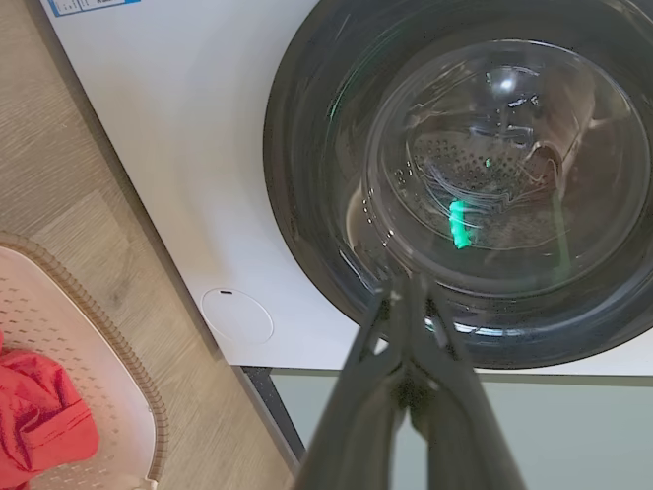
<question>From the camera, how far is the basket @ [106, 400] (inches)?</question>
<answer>19.2</answer>
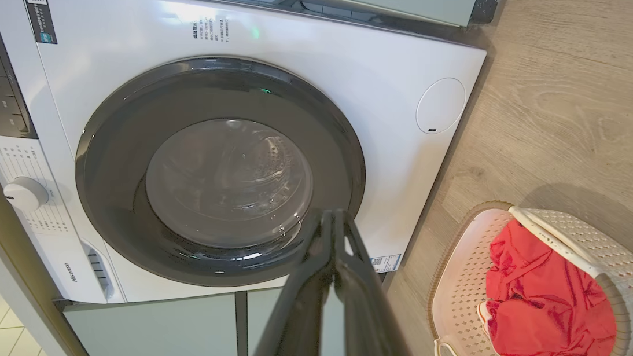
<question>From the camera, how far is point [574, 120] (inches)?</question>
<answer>15.6</answer>
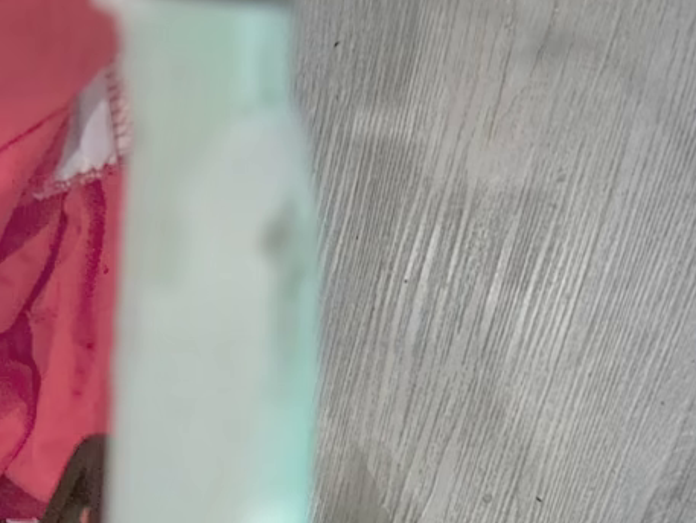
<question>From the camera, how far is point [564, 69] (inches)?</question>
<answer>16.2</answer>
